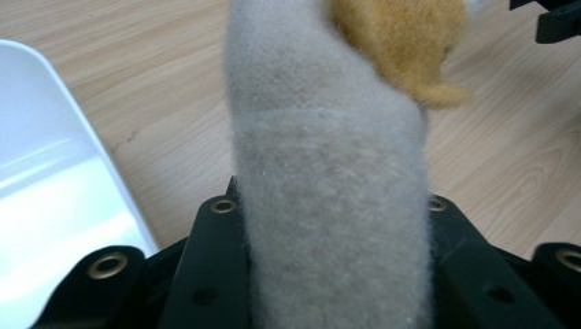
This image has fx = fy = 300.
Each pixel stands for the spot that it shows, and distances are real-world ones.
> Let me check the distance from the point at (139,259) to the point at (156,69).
Approx. 25.5cm.
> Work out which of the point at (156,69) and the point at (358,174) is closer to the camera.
The point at (358,174).
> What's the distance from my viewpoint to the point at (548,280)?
Approx. 6.6cm.
